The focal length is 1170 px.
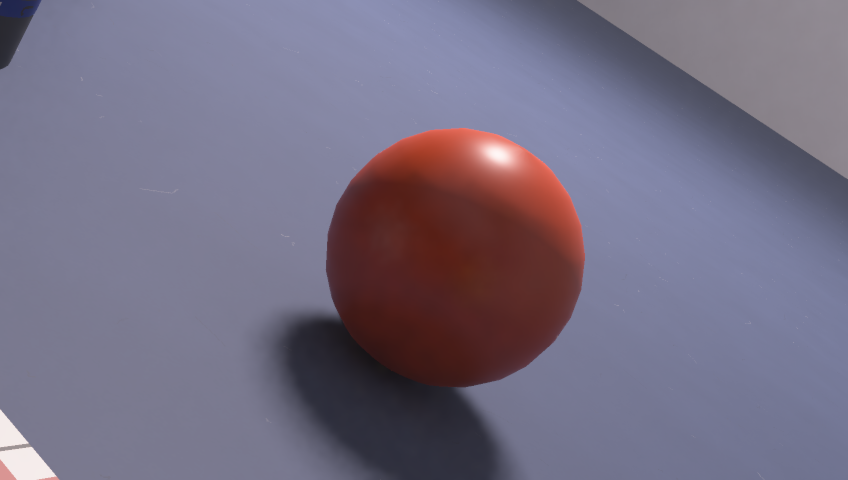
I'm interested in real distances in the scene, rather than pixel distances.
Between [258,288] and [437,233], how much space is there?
50 mm

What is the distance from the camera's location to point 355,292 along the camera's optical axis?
0.786 ft

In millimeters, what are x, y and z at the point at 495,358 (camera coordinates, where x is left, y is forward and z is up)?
(-15, 240, -24)

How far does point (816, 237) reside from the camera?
111.7 centimetres

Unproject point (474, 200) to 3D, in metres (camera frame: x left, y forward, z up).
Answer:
(-0.010, 0.232, 0.008)

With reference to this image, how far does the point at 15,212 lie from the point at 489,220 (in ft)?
0.302

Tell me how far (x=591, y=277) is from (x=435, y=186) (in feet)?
0.736

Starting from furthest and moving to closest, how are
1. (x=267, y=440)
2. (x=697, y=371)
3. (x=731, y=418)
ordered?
(x=697, y=371) → (x=731, y=418) → (x=267, y=440)

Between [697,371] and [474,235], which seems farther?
[697,371]

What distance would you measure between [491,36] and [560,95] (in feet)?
0.470

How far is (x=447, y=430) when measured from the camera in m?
0.249

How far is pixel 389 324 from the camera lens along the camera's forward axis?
0.777ft

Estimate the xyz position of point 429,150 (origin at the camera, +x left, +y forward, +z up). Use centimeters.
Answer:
(-0.1, 24.1, 1.8)

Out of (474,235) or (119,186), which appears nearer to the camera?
(474,235)

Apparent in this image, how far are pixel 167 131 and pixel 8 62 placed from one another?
0.045m

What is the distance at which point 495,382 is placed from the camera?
290mm

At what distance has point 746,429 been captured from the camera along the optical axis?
0.380 m

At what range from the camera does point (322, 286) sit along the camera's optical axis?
0.282 meters

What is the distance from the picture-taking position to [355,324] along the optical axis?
24.5 centimetres

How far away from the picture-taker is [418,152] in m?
0.241

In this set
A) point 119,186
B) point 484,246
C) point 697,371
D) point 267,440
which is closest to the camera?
point 267,440
